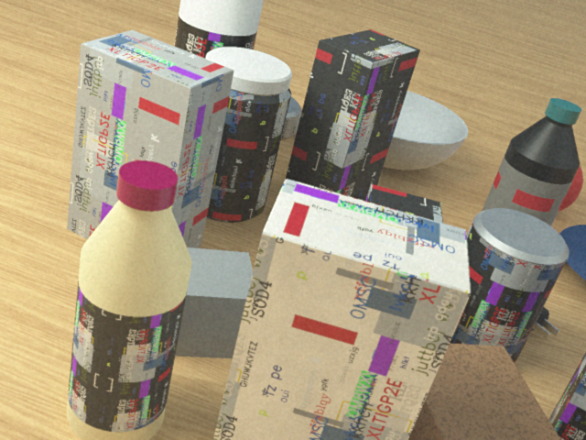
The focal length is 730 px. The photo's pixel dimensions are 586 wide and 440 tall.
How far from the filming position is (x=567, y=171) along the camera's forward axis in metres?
0.675

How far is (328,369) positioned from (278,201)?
9.0 cm

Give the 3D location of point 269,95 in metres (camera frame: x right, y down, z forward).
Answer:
(-0.020, -0.106, 0.622)

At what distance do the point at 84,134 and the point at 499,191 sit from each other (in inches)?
15.40

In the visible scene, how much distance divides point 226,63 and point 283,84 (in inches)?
2.03

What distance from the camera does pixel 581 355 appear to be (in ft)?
2.047

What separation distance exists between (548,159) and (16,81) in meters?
0.588

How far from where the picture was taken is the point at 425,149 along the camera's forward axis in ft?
2.638

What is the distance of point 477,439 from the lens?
16.53 inches

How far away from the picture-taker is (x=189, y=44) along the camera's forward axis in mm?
678

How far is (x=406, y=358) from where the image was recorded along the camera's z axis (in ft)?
1.190

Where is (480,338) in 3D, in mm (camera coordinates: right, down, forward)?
(144, 91, 560)

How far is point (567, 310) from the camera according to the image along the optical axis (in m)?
0.681

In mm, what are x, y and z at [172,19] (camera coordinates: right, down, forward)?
(-192, -319, 1165)

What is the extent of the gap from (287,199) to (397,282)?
0.240 ft

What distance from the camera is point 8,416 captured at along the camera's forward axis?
0.437 metres

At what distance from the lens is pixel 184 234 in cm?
59.5
